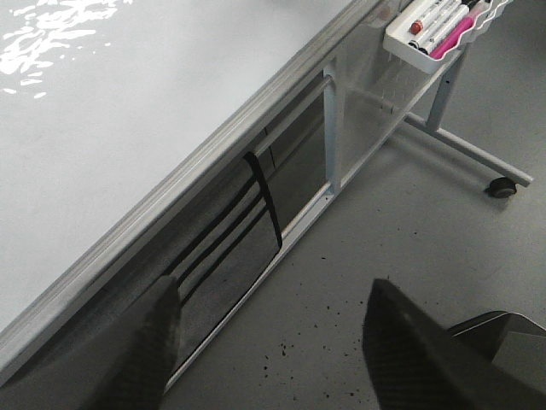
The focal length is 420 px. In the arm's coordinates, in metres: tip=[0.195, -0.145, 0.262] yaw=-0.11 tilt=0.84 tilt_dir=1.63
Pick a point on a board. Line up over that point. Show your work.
Board: pixel (111, 111)
Spot straight below the gripper: (334, 393)
Error right in the image ≈ -0.127 m
Error up in the image ≈ 0.152 m
Image right, in the arm's axes = (cos(yaw), sin(yaw)) = (cos(-0.11), sin(-0.11)) = (0.994, -0.110)
Image up, in the arm's axes = (-sin(yaw), cos(yaw)) = (0.110, 0.994)
Move = error right × image right + error up × image up = -0.127 × (0.994, -0.110) + 0.152 × (0.110, 0.994) = (-0.110, 0.165) m
Goal = tip + move = (0.195, -0.145) + (-0.110, 0.165) = (0.085, 0.020) m
Length of the move = √((-0.110)² + 0.165²) = 0.198 m
Lined up before the move (within 0.02 m)? 0.198 ≥ 0.02, so no
